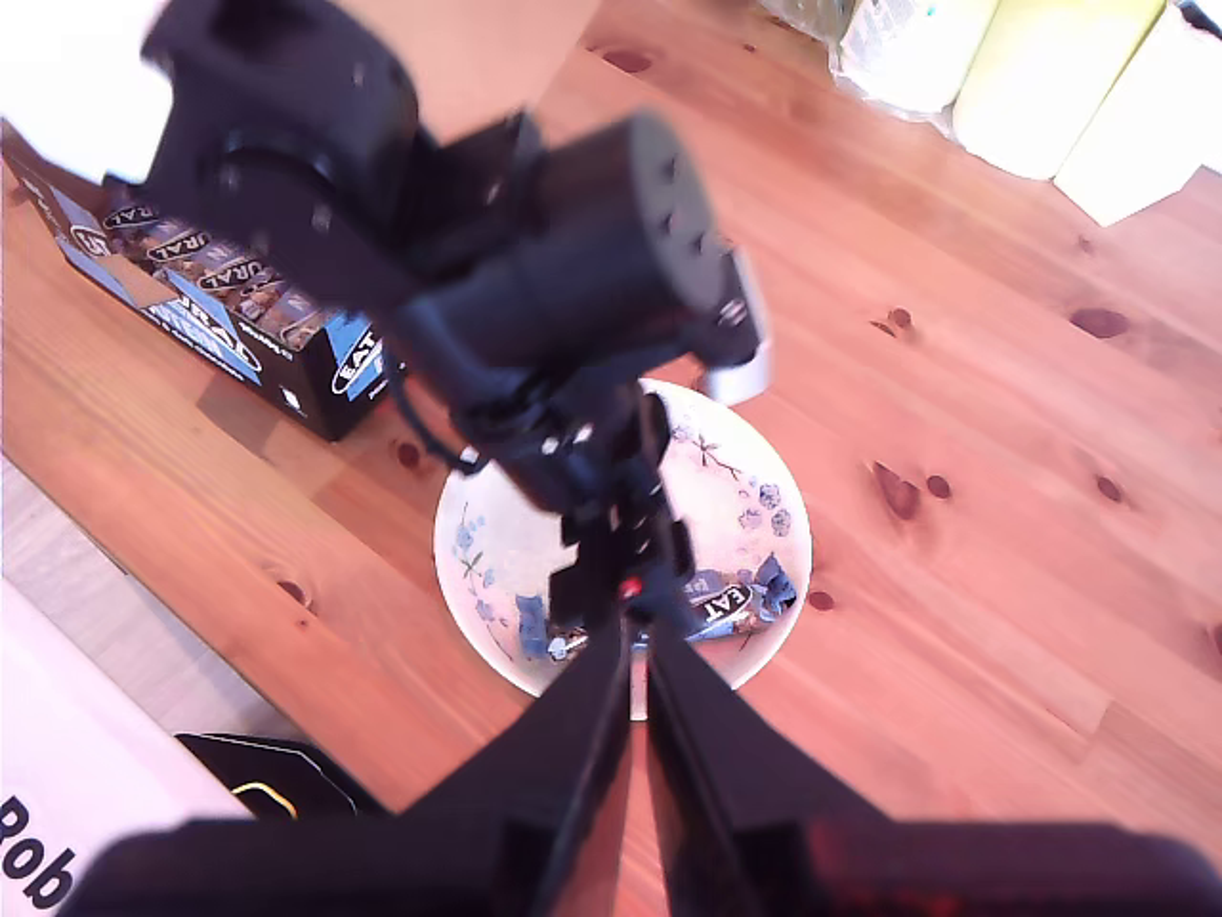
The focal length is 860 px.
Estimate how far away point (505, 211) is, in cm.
23.9
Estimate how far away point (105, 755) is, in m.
0.39
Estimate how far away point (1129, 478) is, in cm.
53.2
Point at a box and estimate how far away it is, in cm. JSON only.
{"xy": [312, 362], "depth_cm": 43.0}
